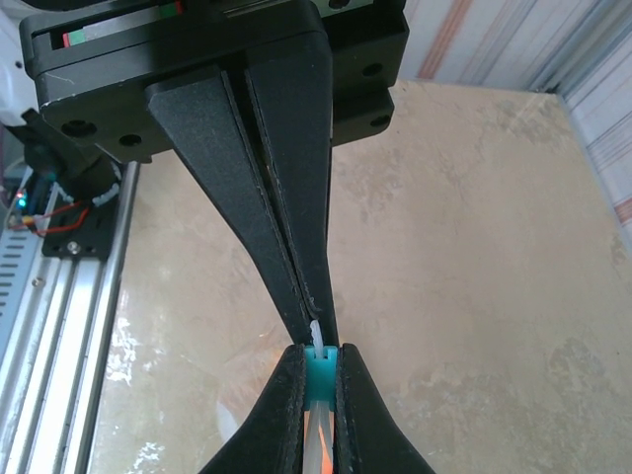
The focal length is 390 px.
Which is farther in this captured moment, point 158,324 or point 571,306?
point 571,306

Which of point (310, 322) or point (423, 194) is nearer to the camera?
point (310, 322)

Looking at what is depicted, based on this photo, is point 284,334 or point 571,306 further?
point 571,306

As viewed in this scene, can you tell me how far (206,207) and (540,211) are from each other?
490 millimetres

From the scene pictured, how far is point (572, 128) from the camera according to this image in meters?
0.69

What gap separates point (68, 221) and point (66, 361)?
158 millimetres

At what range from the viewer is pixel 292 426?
63mm

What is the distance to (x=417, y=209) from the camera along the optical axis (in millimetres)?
551

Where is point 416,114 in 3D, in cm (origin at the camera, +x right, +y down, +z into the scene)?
(16.9, -19.8, 63.9)

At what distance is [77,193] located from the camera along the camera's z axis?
44.5 centimetres

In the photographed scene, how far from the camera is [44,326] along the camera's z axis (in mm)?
406

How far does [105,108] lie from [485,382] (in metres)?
0.48

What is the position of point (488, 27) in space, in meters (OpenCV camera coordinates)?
(0.300, -0.356, 0.662)

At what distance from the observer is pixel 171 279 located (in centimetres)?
45.0

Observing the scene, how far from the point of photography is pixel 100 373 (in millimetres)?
395

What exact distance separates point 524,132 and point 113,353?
69.5cm

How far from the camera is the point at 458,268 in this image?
1.699 ft

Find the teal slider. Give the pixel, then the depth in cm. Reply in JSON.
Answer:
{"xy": [321, 367], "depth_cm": 9.1}
